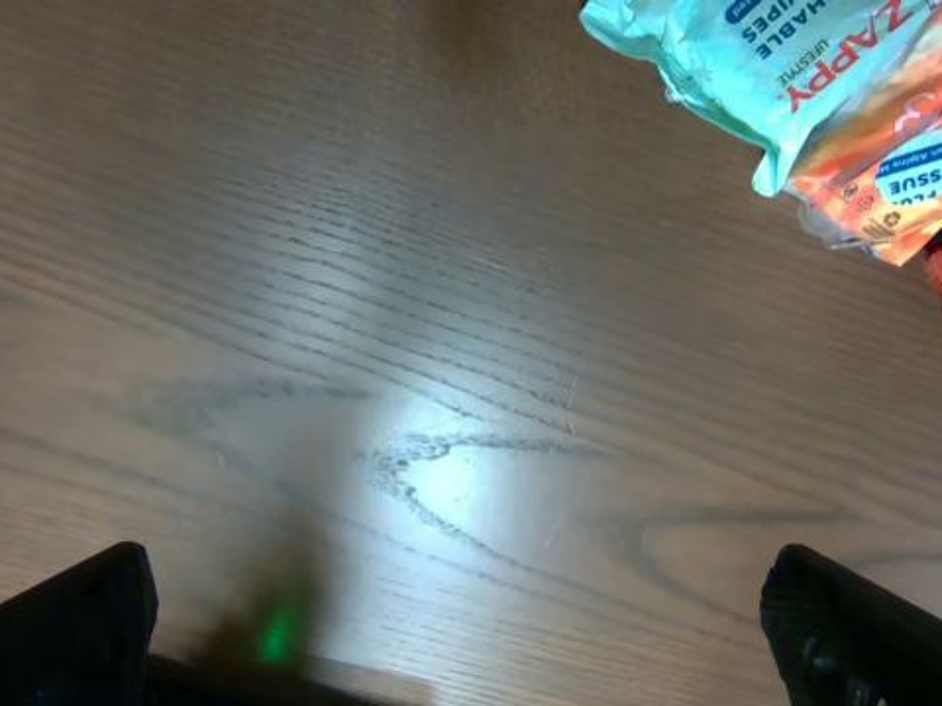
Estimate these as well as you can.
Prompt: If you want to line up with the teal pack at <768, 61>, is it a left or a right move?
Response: right

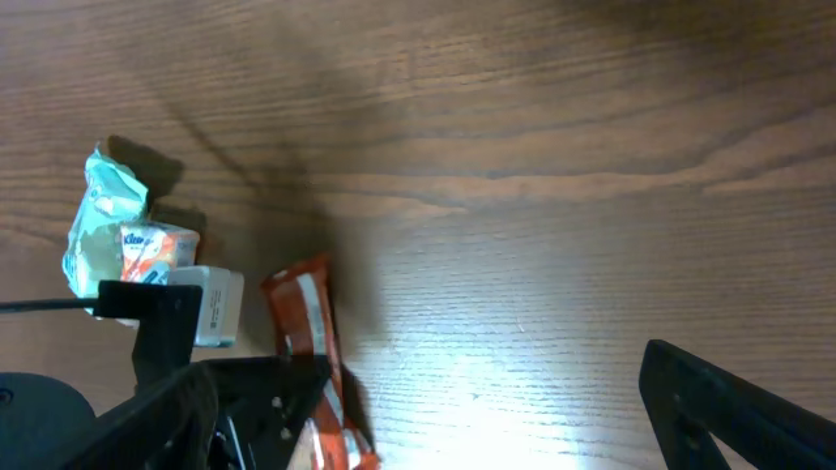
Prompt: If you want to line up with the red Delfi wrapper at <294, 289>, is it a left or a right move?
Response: left

